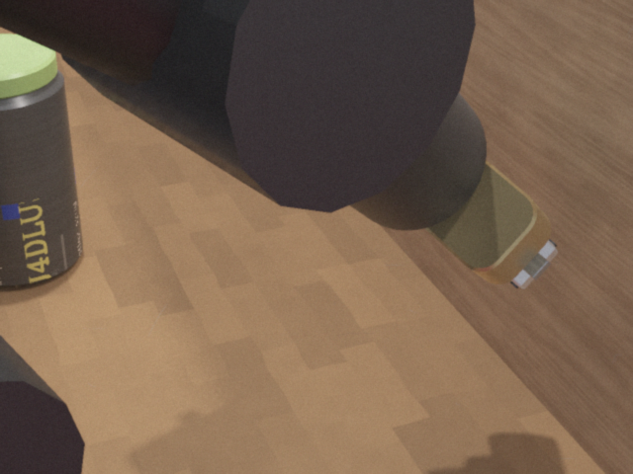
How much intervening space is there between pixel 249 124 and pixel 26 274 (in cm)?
48.3

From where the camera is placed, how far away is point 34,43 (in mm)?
700

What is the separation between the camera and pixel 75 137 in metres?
0.93

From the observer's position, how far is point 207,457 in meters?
0.59

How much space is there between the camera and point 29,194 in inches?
27.23

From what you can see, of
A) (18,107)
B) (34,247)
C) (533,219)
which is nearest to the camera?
(533,219)

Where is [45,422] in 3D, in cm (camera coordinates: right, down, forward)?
(-8.6, 5.9, 34.0)

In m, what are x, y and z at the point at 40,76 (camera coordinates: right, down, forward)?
(-0.173, -0.100, 0.669)

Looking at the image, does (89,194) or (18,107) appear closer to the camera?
(18,107)

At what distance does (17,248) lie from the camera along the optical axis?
0.71 m

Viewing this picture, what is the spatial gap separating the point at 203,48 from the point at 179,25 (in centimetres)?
1.2

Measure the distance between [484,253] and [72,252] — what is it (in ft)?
1.28

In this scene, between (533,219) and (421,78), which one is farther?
(533,219)

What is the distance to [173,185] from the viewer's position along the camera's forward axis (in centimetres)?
85.9

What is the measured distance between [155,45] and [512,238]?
194 millimetres

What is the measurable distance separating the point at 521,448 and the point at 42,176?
0.34 meters

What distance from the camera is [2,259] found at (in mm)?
709

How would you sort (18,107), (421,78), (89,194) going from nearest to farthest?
1. (421,78)
2. (18,107)
3. (89,194)

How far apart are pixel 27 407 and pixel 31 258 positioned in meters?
0.40

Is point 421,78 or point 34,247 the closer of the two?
point 421,78

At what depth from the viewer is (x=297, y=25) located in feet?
0.88

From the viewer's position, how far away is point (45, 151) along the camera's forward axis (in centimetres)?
68.8

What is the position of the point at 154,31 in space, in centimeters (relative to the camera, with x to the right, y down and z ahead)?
(-4.2, -5.3, 27.6)
